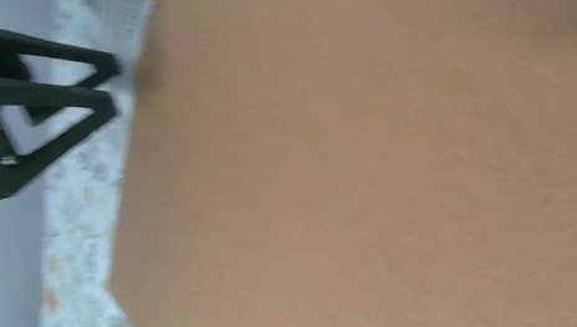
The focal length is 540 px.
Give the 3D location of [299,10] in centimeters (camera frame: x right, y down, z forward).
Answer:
(0.6, -7.0, 25.8)

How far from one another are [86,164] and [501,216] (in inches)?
15.79

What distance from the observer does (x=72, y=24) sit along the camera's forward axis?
509 mm

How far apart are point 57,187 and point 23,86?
0.826 feet

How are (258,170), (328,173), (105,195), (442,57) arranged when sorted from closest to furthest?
1. (442,57)
2. (328,173)
3. (258,170)
4. (105,195)

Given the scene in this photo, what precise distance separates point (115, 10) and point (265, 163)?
224 mm

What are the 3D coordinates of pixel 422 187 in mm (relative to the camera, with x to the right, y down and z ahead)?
(51, 9, 197)

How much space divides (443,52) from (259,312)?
16.4 centimetres

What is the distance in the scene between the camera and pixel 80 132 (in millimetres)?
342

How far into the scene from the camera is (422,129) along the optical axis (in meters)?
0.198

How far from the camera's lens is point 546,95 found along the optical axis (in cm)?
15.8

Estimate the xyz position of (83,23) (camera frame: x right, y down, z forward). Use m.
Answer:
(-0.165, -0.114, 0.487)

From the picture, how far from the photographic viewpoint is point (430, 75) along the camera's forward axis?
7.68 inches

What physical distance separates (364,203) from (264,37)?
107mm

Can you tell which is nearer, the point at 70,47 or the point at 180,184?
the point at 180,184

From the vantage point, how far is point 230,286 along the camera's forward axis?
0.303 m

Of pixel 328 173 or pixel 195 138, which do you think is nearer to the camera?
pixel 328 173

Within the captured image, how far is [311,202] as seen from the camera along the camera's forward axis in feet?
0.815

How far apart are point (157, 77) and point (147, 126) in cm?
3.4

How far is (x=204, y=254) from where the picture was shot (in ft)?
1.070

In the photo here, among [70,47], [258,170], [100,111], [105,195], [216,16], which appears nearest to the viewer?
[258,170]

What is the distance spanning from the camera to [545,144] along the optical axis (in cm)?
15.8
